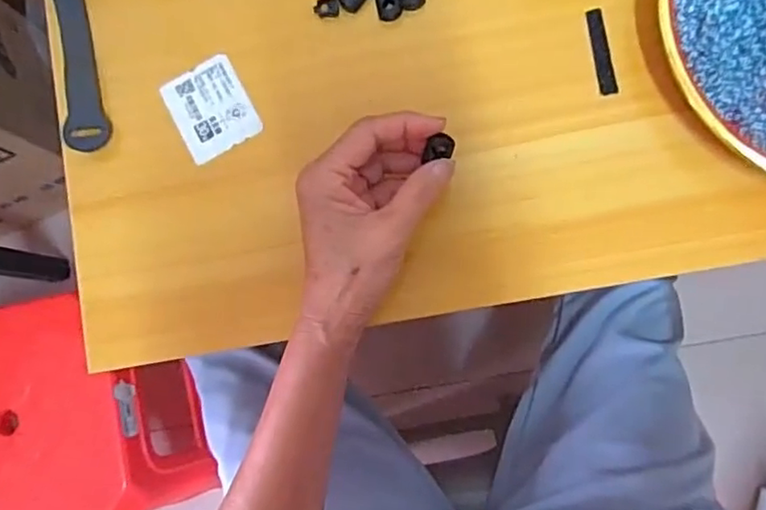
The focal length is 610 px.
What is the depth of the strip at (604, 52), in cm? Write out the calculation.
Edge pixels: (592, 8), (610, 95)
Actual span: about 5.4 cm
Span in the image = sqrt((610 - 592)^2 + (95 - 8)^2) = 89 px
Depth = focal length * actual span / span in the image = 610 * 5.4 / 89 = 37.0 cm
